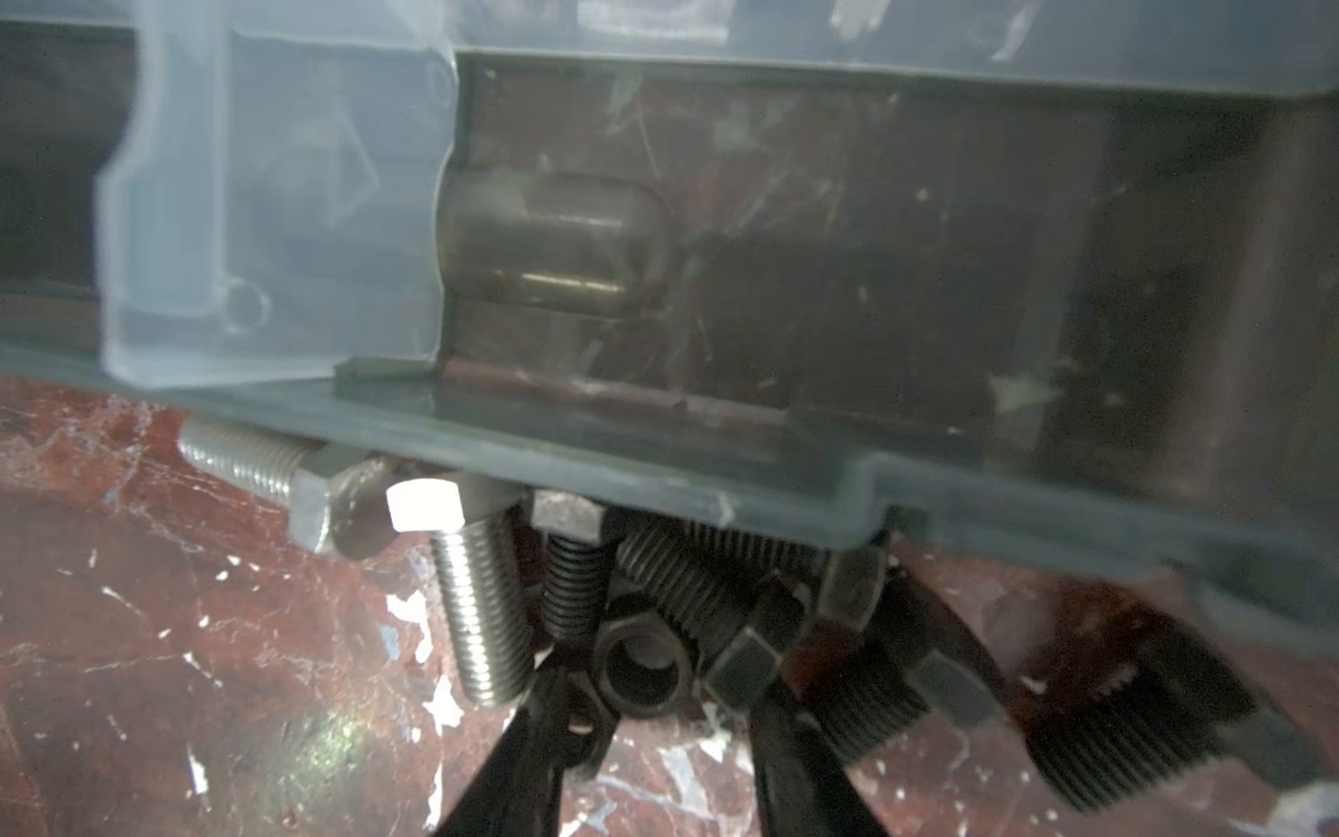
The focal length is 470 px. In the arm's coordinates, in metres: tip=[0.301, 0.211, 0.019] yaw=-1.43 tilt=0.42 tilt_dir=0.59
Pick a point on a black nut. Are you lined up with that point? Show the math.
Black nut: pixel (642, 674)
Spot straight below the gripper: (647, 690)
Gap right in the picture ≈ -0.002 m
Gap up in the picture ≈ 0.001 m
Picture right, in the arm's axes = (cos(yaw), sin(yaw)) = (cos(-1.43), sin(-1.43)) = (0.140, -0.990)
Picture up, in the arm's axes = (-sin(yaw), cos(yaw)) = (0.990, 0.140)
Move = gap right * picture right + gap up * picture up = -0.002 * (0.140, -0.990) + 0.001 * (0.990, 0.140) = (0.001, 0.002) m
Goal = tip + move = (0.301, 0.211) + (0.001, 0.002) = (0.302, 0.213) m
Distance to move = sqrt(0.001^2 + 0.002^2) = 0.002 m
Lined up (within 0.02 m)? 0.002 < 0.02, so yes
